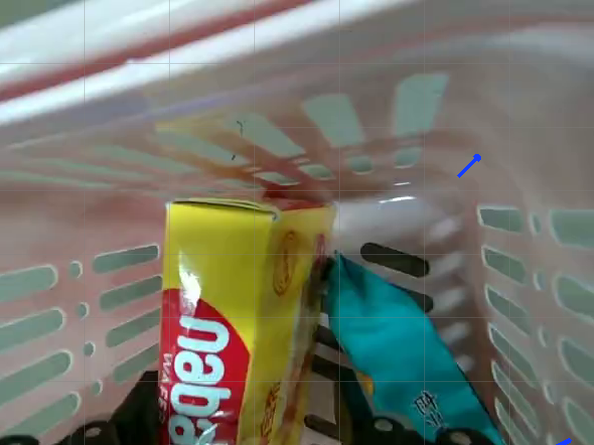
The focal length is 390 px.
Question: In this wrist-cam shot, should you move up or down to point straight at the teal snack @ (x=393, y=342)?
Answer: up

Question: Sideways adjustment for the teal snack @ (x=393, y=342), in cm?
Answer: right by 5.6 centimetres

